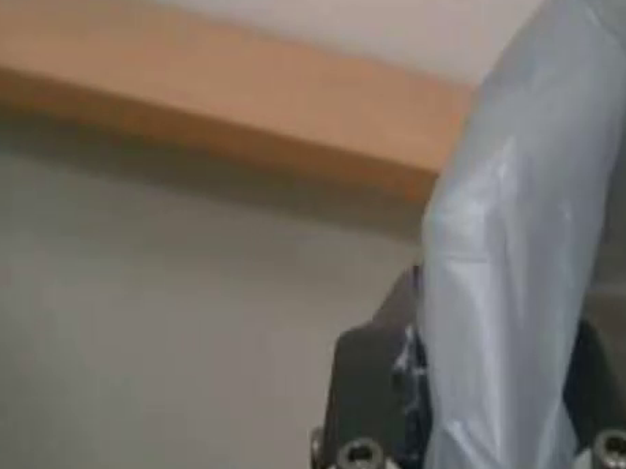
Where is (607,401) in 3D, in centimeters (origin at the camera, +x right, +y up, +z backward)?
(4.9, -2.1, -10.5)

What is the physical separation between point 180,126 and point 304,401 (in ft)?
0.409

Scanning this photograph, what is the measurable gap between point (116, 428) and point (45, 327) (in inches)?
2.06

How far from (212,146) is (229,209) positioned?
0.027 m

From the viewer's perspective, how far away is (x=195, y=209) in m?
0.328

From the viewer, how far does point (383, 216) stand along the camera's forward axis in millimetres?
328

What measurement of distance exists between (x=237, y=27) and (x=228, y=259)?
0.974 ft

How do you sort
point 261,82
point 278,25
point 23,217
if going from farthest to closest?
point 278,25 > point 261,82 > point 23,217

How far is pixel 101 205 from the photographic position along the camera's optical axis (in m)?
0.327

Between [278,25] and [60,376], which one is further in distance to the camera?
[278,25]

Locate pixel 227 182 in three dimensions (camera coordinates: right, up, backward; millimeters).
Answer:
(-40, 18, -324)

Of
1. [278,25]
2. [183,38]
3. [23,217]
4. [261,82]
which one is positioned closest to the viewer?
[23,217]

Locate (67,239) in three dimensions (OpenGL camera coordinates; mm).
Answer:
(-115, -2, -331)

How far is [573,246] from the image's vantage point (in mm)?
118

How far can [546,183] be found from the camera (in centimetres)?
11.8

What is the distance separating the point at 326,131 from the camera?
33.0cm

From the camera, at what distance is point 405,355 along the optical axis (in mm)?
119

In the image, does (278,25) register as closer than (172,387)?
No

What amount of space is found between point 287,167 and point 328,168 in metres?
0.019

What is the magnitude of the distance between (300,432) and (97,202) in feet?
0.444

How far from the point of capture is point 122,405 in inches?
13.88

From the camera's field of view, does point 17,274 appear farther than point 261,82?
No

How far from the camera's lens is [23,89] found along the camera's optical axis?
1.024 feet
